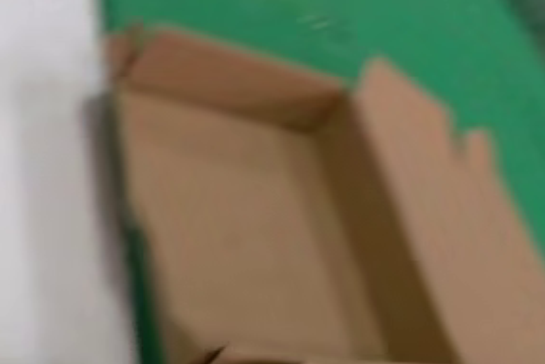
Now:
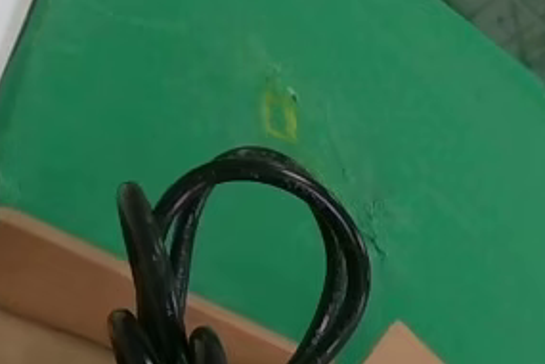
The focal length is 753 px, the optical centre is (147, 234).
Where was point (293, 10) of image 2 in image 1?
out of view
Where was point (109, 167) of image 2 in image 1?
[180, 22]
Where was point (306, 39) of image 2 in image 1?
out of view
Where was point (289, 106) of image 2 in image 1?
out of view
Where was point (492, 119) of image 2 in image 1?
out of view
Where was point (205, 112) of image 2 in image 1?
out of view
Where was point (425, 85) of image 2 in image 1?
out of view
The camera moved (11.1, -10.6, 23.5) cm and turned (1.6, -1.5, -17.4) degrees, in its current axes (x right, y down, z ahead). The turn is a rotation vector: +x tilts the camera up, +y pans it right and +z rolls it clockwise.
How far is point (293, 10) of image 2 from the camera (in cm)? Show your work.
In image 1: out of view, so can't triangulate
Depth by eye ≈ 56.8 cm
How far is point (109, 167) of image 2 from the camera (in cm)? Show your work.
In image 1: (180, 22)
Lens distortion: small
Corrected for the turn = (180, 22) rotated by (-1.6, 1.5, 17.4) degrees = (258, 66)
Parallax in x = 258 - 109 = 149 px
Pixels from centre = 258 - 147 = 111 px
Depth = (focal length * move right - pixels from centre * move ahead) / parallax = (753 * 11.1 - 111 * 23.5) / 149 = (8358.3 - 2608.5) / 149 = 5749.8 / 149 = 38.6 cm
